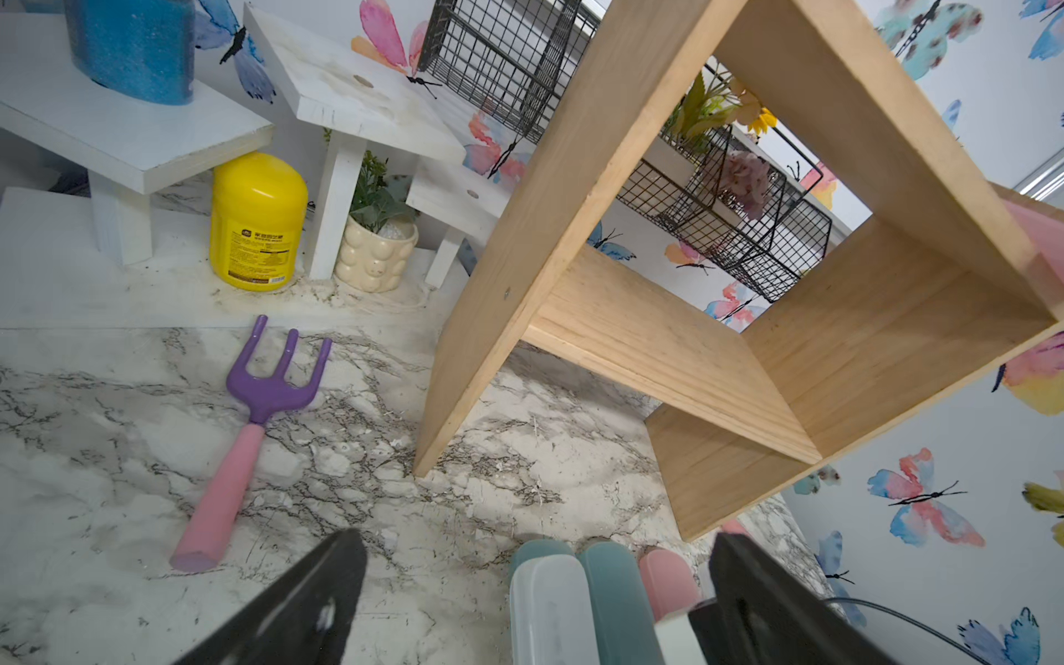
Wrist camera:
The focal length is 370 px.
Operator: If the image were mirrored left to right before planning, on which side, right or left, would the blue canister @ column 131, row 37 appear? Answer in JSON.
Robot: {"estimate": "right"}
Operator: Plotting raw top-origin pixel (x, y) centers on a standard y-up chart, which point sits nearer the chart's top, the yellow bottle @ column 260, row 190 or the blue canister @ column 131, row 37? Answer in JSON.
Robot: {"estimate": "the yellow bottle"}
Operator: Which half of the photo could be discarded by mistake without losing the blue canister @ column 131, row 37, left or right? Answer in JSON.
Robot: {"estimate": "right"}
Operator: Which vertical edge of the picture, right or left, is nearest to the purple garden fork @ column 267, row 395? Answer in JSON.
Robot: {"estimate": "left"}
